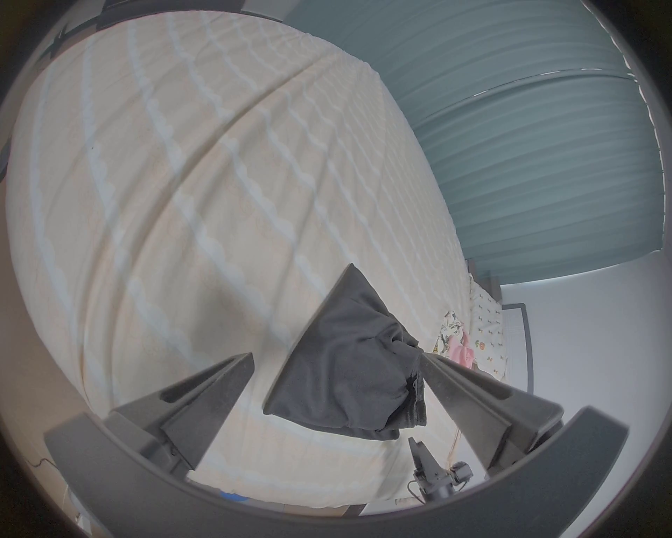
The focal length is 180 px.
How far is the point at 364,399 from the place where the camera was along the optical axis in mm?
228

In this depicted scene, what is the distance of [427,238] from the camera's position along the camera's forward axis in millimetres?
572

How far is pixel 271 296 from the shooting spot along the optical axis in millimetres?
179

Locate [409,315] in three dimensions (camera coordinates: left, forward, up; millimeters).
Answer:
(-170, 389, -105)

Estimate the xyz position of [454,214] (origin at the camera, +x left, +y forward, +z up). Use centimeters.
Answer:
(-101.3, 132.5, 46.4)

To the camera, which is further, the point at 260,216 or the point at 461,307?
the point at 461,307

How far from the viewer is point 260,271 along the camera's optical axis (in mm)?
176

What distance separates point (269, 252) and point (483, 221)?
1705 mm

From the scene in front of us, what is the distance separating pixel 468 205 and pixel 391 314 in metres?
1.461

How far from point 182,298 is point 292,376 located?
127 mm

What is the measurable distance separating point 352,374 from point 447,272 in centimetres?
67.4

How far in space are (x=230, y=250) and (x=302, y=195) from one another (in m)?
0.118

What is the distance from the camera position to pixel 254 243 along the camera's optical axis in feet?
0.575

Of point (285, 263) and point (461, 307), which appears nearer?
point (285, 263)

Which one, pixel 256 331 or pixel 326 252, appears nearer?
pixel 256 331

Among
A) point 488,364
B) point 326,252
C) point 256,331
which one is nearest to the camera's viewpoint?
point 256,331

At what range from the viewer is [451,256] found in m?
0.819

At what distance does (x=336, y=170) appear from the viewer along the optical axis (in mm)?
286

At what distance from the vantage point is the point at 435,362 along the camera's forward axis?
3.02 inches

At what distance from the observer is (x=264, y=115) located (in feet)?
0.643

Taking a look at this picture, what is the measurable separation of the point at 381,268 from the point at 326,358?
19.7 centimetres

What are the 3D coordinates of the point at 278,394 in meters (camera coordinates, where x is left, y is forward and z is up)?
(0.057, 0.154, -0.125)

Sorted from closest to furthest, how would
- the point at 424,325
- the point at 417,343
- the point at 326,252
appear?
the point at 326,252
the point at 417,343
the point at 424,325
